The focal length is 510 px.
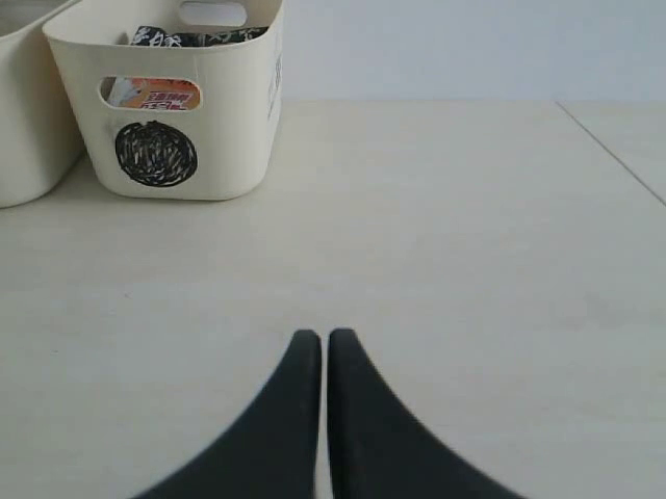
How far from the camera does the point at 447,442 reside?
287 mm

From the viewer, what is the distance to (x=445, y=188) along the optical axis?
501 mm

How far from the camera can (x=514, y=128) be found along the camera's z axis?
0.615 m

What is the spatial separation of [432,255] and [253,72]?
0.671ft

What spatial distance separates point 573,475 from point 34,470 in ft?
0.925

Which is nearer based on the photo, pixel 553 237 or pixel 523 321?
pixel 523 321

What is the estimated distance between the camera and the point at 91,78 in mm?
390

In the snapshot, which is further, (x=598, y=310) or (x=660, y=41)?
(x=660, y=41)

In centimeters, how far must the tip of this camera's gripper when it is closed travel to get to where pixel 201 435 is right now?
19.9

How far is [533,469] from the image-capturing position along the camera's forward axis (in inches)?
10.88

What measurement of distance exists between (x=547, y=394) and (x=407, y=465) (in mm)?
285

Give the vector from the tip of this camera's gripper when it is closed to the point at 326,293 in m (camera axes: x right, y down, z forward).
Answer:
(-0.004, 0.017, 0.259)

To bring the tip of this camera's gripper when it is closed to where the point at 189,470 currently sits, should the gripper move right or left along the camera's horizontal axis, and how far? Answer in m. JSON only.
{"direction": "left", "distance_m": 0.017}

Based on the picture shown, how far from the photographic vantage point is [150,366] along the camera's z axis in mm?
323

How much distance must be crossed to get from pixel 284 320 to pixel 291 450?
29.0 cm

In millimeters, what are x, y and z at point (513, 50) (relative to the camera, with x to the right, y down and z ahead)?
(224, -219, 637)

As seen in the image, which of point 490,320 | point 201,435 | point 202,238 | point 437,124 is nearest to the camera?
point 201,435

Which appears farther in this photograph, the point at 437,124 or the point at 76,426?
the point at 437,124

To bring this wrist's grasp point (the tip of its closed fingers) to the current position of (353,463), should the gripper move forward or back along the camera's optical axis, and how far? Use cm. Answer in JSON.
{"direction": "back", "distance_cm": 5.3}

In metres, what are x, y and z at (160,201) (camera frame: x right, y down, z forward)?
(-0.156, -0.025, 0.470)

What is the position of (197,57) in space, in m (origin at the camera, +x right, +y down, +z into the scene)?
(-0.097, -0.123, 0.372)

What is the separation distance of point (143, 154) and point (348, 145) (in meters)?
0.225

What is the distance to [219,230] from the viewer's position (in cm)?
43.8

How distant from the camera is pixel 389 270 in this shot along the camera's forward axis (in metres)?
0.401

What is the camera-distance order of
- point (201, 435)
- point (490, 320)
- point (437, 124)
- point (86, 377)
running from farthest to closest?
point (437, 124) → point (490, 320) → point (86, 377) → point (201, 435)

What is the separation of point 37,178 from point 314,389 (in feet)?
1.465

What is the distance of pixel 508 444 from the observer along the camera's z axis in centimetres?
28.8
